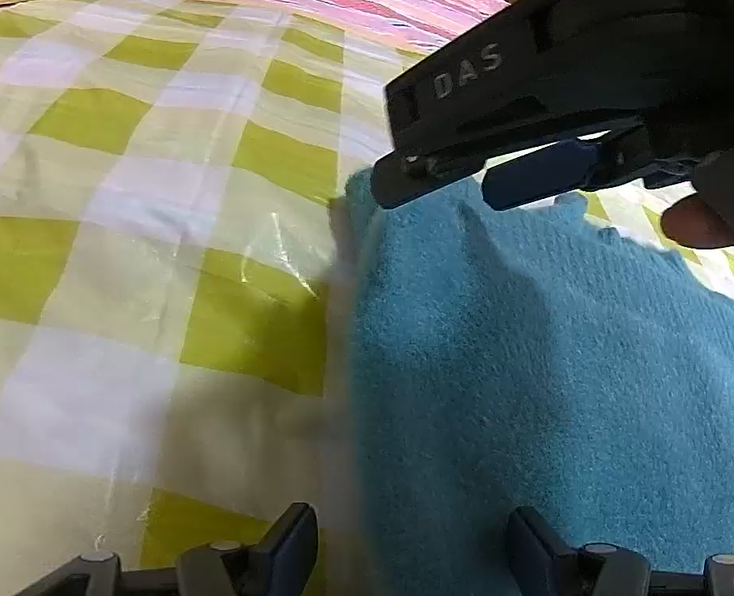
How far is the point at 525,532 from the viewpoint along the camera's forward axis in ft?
0.404

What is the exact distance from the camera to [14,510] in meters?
0.138

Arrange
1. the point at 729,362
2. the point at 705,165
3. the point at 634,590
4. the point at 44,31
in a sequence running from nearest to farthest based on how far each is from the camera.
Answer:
1. the point at 634,590
2. the point at 705,165
3. the point at 729,362
4. the point at 44,31

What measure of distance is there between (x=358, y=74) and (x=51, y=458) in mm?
379

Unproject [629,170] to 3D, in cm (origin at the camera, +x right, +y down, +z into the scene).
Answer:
(8.5, -4.5, 17.9)

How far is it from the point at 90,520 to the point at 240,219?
14.9 cm

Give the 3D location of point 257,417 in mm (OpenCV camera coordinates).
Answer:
(-37, 39, 194)

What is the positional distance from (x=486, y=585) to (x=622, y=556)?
0.185 ft

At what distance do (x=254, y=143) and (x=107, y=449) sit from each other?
0.621 ft

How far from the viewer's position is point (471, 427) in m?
0.172

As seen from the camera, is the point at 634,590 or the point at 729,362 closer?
the point at 634,590

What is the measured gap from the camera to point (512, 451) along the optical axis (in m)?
0.169

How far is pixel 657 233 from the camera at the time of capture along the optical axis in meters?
0.456

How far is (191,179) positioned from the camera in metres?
0.264

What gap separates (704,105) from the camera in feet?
0.369

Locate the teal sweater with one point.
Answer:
(550, 386)

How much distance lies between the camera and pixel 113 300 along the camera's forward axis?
0.206 metres

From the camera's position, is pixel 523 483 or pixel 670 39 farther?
pixel 523 483
